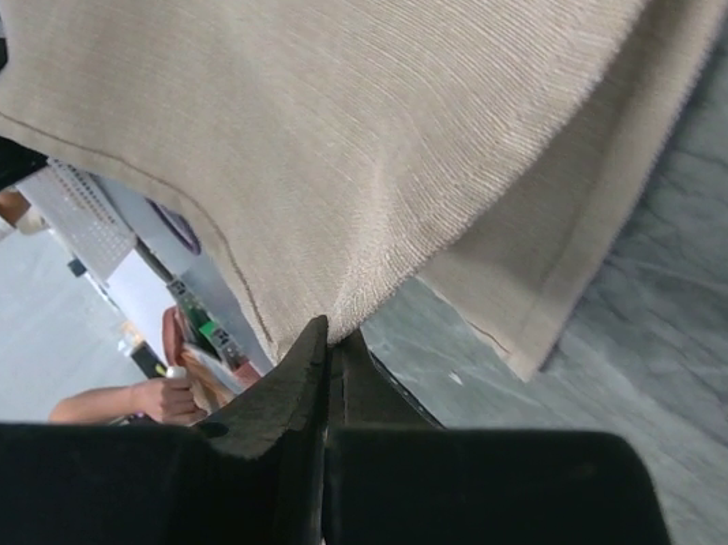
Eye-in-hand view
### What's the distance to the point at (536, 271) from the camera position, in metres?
0.166 m

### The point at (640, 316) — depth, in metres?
0.144 m

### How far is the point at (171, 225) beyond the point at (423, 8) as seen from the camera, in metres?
0.461 m

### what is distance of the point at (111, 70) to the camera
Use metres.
0.208 m

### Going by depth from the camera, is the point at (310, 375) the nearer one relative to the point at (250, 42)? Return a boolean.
true

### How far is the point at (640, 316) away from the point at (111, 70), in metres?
0.207 m

